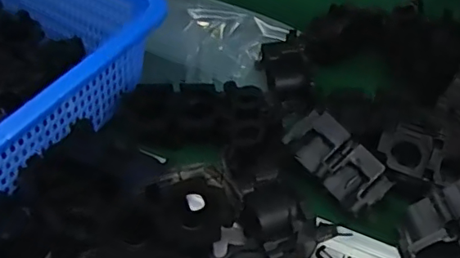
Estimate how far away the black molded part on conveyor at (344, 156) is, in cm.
48.5
